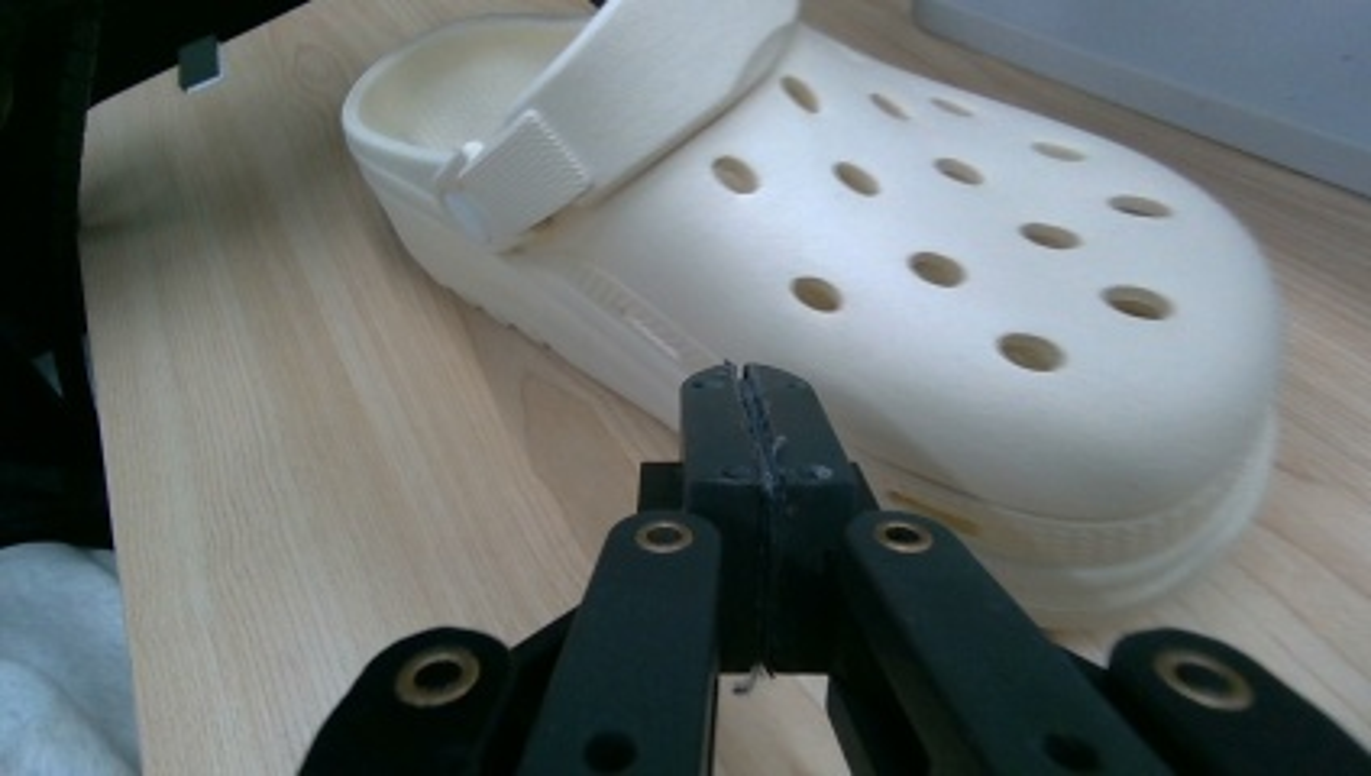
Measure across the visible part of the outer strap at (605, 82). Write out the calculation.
Real size: about 2.3 cm
Edge pixels: (574, 42), (658, 153)
Apparent size = sqrt((658 - 574)^2 + (153 - 42)^2) = 139 px
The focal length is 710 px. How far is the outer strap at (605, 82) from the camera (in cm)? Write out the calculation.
Distance = focal length * real size / apparent size = 710 * 2.3 / 139 = 11.7 cm
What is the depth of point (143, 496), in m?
0.213
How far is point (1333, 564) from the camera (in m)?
0.144
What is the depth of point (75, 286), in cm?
28.8
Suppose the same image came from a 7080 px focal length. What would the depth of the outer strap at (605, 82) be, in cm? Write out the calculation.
Distance = focal length * real size / apparent size = 7080 * 2.3 / 139 = 117.2 cm
